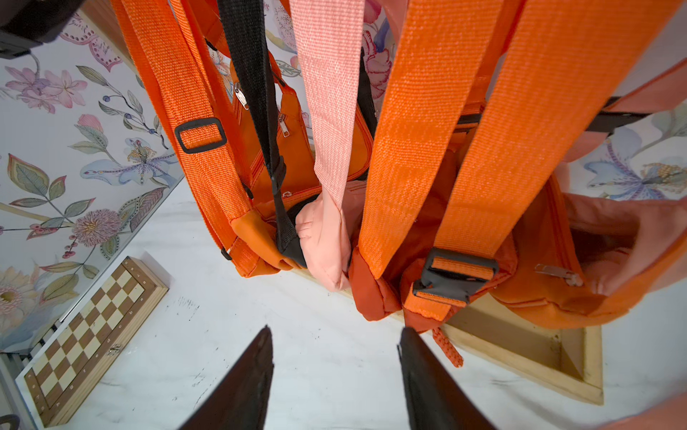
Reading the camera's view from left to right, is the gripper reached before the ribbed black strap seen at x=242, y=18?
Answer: No
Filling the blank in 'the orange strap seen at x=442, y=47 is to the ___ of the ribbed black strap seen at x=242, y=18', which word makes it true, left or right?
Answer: Right
